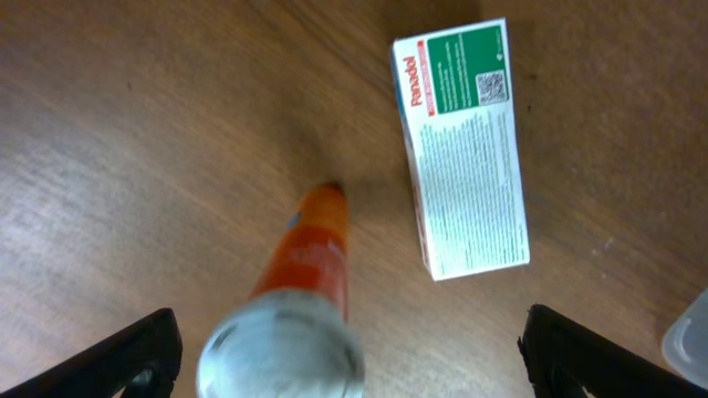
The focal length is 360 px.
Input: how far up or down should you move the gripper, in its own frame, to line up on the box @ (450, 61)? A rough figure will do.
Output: Up by 0.06 metres
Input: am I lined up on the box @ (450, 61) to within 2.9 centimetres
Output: No
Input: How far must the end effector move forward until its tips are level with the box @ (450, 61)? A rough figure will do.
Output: 0.10 metres
